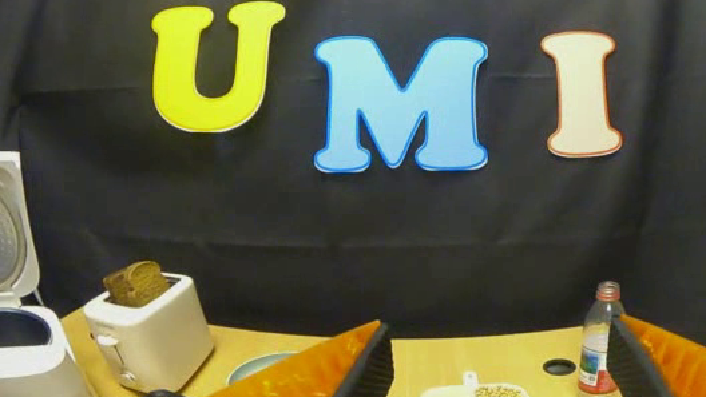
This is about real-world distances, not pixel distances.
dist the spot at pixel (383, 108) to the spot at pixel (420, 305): 46.7cm
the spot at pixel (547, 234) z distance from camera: 80.9cm
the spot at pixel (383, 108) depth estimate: 84.2cm
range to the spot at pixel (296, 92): 86.9cm
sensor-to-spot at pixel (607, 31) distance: 74.3cm
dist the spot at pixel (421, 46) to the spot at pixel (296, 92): 28.4cm
